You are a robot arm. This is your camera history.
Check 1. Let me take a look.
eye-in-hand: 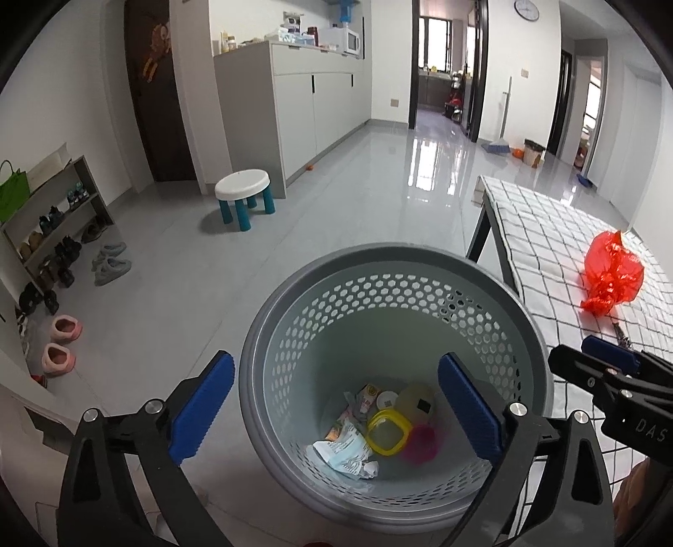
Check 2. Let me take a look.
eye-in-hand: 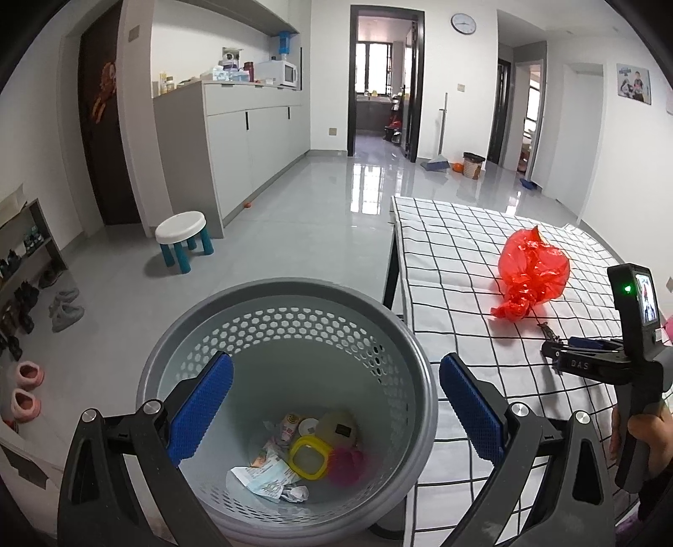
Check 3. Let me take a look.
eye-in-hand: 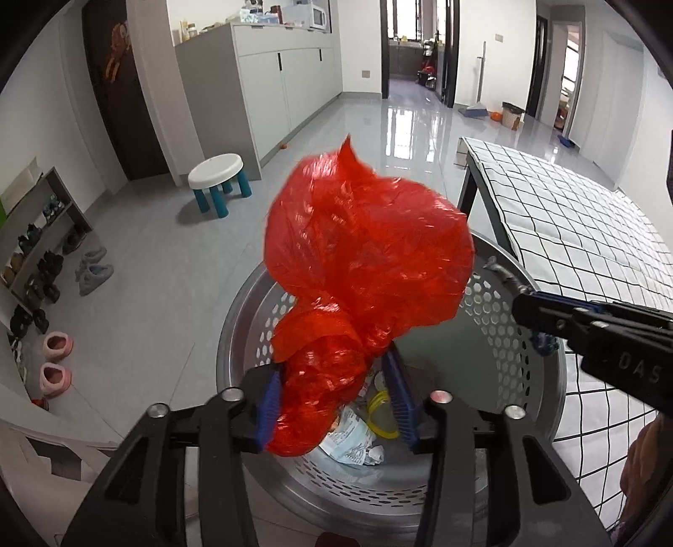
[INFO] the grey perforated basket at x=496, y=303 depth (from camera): 22.0 cm
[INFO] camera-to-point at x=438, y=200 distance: 10.2 cm
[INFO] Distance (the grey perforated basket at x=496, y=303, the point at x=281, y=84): 155.3 cm
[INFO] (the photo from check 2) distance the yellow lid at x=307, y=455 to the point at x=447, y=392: 32.8 cm
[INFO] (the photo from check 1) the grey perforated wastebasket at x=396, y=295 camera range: 30.8 cm
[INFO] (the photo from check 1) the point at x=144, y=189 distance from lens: 171.0 cm
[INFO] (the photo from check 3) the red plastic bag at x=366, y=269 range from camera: 10.3 cm
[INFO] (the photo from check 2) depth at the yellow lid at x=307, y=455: 32.5 cm
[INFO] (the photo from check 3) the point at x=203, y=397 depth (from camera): 57.4 cm
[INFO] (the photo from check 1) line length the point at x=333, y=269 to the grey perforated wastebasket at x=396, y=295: 9.4 cm
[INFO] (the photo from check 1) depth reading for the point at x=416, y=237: 107.8 cm
